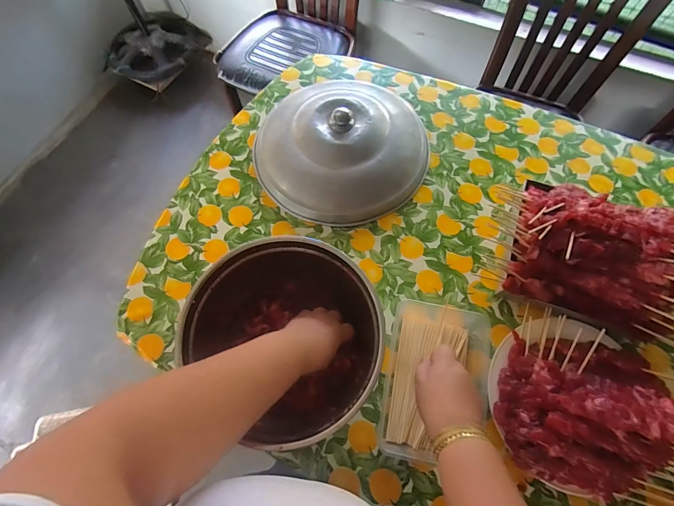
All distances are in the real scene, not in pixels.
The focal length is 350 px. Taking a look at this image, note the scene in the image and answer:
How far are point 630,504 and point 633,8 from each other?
45.85 inches

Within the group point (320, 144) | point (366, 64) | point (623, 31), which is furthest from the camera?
point (623, 31)

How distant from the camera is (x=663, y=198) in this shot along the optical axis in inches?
27.74

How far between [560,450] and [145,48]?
2.048 meters

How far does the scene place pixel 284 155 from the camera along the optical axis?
68.7 centimetres

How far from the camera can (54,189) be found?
1.490 m

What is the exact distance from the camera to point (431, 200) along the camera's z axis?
70.2 centimetres

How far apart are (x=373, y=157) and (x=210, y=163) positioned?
1.141 feet

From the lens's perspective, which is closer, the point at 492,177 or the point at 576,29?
the point at 492,177

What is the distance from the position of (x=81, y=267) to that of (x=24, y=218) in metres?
0.315

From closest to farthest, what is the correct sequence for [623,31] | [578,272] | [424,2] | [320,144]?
1. [578,272]
2. [320,144]
3. [623,31]
4. [424,2]

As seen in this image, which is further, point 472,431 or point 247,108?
point 247,108

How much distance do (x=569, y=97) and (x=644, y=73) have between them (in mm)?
270

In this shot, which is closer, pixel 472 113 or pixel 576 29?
pixel 472 113

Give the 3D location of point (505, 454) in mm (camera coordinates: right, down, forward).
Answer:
(259, 311, 536)

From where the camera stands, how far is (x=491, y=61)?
1163 mm

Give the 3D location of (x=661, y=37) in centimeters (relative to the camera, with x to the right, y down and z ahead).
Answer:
(105.6, -70.1, 113.3)

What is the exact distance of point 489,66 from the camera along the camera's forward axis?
3.874ft

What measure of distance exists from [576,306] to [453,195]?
0.292 meters

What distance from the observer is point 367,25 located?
1365 millimetres

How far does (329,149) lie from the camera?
2.156 feet

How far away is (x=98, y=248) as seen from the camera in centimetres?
147.5

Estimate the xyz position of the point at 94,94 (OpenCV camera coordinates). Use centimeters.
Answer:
(-116.2, -76.1, 166.9)
